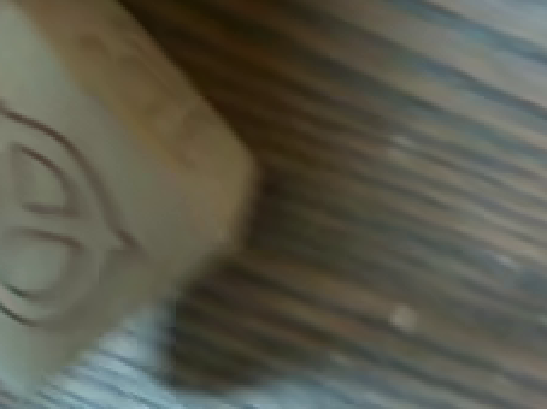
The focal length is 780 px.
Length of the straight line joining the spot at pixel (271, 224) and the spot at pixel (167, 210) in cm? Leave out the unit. 3.3
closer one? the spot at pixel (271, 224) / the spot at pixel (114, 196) spot at pixel (114, 196)
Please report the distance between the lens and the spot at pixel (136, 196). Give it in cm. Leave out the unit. 6.9
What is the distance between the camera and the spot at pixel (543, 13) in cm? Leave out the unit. 9.3
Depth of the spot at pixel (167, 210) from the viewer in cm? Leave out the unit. 7.0
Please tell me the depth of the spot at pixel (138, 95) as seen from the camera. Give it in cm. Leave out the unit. 7.6
